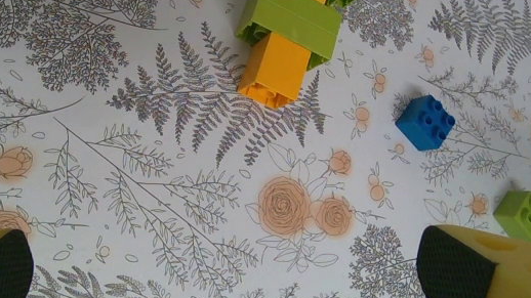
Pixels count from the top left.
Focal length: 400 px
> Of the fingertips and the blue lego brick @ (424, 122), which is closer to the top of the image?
The blue lego brick @ (424, 122) is nearer the top of the image than the fingertips.
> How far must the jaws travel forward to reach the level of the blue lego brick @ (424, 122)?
About 20.4 centimetres.
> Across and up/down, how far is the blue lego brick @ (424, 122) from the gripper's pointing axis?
You'd move 16.2 centimetres right and 8.0 centimetres down.
